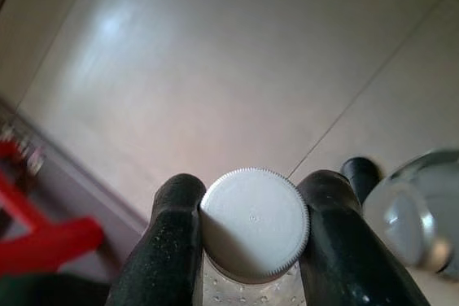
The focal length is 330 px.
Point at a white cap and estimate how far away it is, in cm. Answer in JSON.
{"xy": [254, 212], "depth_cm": 8.0}
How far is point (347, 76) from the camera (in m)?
0.579
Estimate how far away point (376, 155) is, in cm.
57.9
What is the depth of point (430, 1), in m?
0.539
